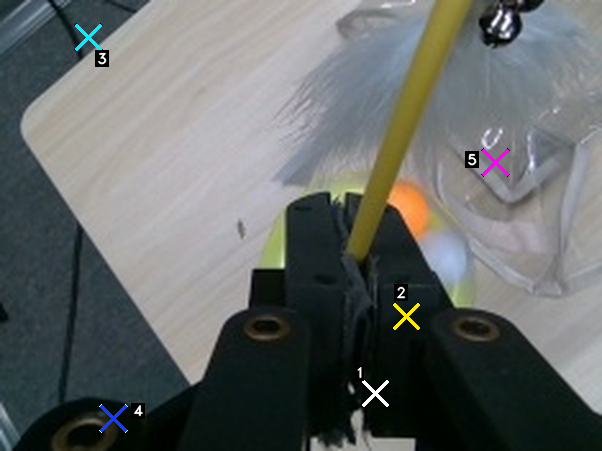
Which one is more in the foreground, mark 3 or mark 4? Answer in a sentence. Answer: Mark 4 is closer to the camera.
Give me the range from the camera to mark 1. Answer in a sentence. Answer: The depth is 0.087m.
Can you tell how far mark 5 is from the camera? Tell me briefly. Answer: Looks like 0.430m.
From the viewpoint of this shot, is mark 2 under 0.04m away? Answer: no
